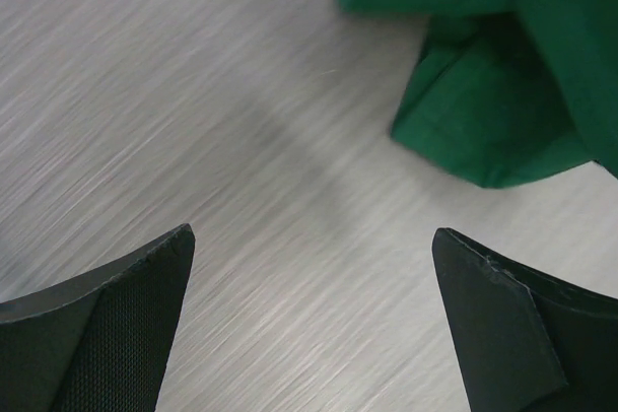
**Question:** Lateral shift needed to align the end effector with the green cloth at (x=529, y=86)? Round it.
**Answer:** That's 15 cm to the right.

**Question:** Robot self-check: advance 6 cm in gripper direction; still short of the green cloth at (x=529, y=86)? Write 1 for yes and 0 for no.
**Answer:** 1

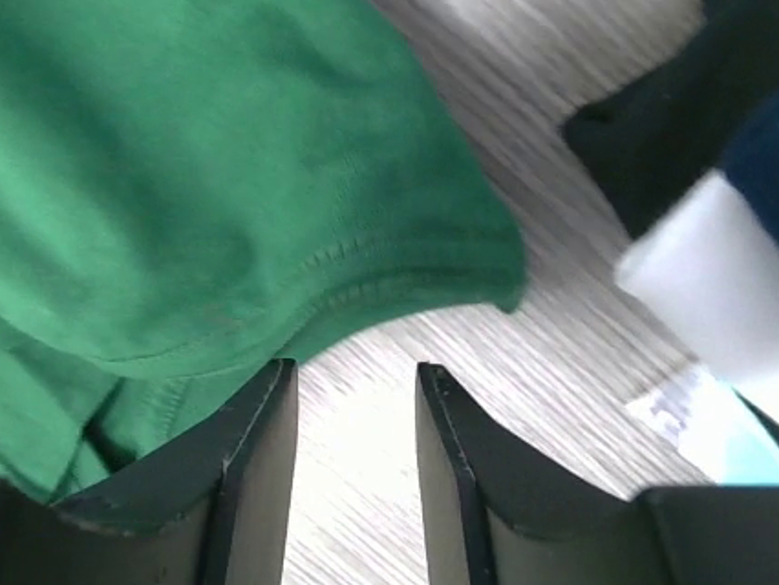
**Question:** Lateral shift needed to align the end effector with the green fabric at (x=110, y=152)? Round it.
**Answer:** That's 5 cm to the left.

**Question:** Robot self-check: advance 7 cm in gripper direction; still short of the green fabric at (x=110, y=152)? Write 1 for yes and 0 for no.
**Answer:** 0

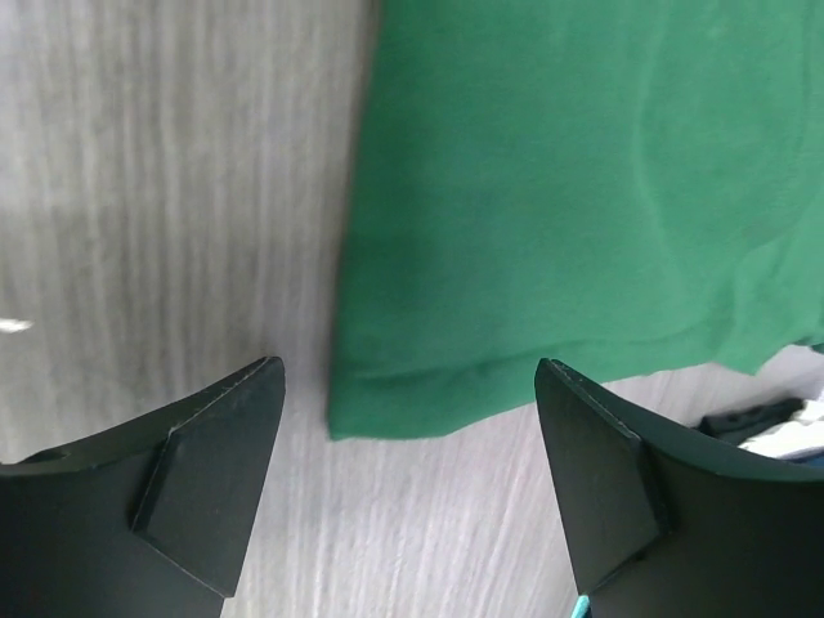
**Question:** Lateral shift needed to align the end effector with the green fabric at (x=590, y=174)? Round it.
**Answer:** That's 6 cm to the right.

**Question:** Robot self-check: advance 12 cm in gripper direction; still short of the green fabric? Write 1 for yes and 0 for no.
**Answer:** 0

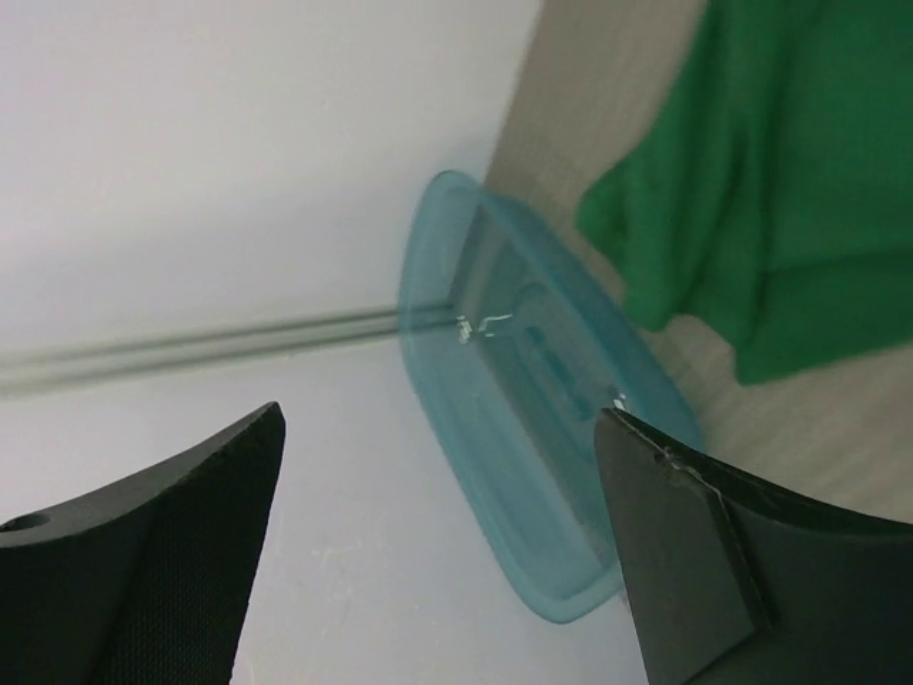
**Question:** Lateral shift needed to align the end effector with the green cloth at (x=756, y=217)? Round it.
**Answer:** That's 17 cm to the right.

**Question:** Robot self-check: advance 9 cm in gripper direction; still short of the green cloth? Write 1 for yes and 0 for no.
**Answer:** 1

